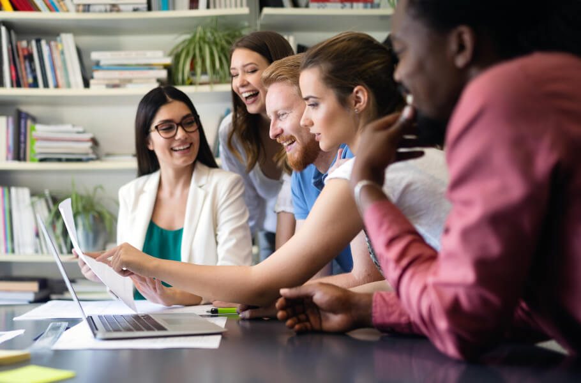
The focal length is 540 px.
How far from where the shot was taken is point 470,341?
0.68 metres

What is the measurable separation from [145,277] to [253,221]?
50.1 inches

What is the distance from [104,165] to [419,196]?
2.34 m

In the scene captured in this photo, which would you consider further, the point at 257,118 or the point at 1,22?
the point at 1,22

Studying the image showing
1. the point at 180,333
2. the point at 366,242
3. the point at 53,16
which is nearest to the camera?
the point at 180,333

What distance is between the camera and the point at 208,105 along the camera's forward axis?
3297mm

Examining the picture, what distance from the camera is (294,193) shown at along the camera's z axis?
1877 mm

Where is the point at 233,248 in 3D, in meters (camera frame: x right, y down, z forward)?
(-0.21, 0.21, 2.03)

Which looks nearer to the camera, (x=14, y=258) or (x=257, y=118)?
(x=257, y=118)

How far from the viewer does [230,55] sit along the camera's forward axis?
2.38 meters

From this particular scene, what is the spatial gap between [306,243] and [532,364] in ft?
1.63

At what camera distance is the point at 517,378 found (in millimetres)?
676

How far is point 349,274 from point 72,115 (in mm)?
2518

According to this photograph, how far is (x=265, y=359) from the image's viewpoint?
80 centimetres

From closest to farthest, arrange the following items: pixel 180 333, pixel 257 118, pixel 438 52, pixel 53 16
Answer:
pixel 438 52, pixel 180 333, pixel 257 118, pixel 53 16

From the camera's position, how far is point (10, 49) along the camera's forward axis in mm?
3021

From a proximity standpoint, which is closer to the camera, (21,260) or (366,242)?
(366,242)

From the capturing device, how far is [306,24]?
3.09 meters

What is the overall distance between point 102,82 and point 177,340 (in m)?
2.41

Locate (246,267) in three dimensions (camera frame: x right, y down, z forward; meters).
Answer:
(-0.09, 0.17, 1.18)

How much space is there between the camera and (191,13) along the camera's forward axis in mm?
2938

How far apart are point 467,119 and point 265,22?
2573mm

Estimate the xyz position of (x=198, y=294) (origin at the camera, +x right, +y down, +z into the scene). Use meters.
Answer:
(-0.21, 0.23, 1.21)
